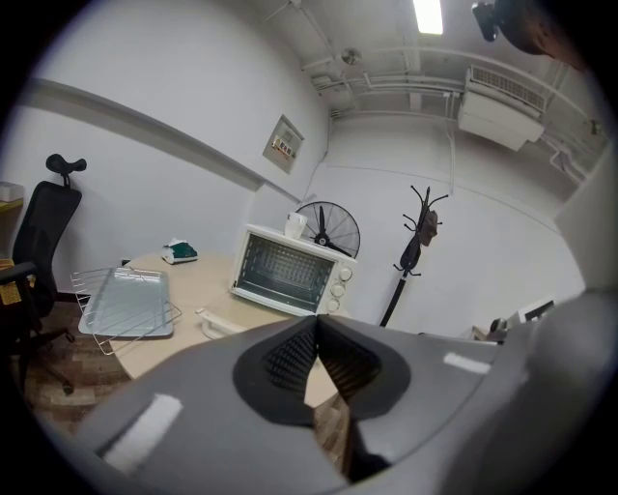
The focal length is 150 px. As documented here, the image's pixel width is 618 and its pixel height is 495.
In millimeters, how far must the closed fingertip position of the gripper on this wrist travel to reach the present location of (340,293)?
403

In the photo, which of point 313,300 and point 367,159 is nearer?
point 313,300

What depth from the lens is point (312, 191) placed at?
1.95 m

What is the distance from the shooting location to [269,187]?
1556 millimetres

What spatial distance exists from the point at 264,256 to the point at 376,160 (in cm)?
180.6

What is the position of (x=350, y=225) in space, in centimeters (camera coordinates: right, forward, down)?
(37.4, 139.9, -21.1)

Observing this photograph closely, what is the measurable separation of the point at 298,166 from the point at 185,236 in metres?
1.49

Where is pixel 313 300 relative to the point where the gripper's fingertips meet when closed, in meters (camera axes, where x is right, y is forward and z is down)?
(-0.002, 0.500, 0.177)

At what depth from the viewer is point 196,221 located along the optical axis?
3.589 ft

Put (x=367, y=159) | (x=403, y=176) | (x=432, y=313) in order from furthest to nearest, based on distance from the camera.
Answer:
(x=367, y=159) → (x=403, y=176) → (x=432, y=313)

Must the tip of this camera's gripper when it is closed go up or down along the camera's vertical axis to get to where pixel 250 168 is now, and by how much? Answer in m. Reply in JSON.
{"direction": "up", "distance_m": 0.800}

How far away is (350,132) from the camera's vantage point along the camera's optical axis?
5.968ft

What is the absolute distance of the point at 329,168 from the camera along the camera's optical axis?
1919 millimetres

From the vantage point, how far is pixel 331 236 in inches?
56.11

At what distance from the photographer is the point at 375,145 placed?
163.0cm

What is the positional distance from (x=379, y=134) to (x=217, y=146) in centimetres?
196.6

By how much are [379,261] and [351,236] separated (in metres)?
0.44

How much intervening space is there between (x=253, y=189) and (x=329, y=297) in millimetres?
1444

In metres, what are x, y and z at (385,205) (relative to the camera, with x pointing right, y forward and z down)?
(0.837, 1.519, -0.474)

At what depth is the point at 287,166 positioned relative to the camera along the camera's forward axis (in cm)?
158.3

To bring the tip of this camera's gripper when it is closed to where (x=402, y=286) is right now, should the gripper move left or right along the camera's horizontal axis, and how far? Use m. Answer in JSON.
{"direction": "right", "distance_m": 0.680}

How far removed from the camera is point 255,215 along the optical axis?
5.081 ft

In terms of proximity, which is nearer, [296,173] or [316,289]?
[316,289]

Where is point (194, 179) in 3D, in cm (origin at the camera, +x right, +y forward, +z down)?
(-98.4, 96.0, -56.9)

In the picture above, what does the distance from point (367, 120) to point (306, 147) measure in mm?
1074

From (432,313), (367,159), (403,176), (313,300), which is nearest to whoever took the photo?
(313,300)

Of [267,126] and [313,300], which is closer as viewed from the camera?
[313,300]
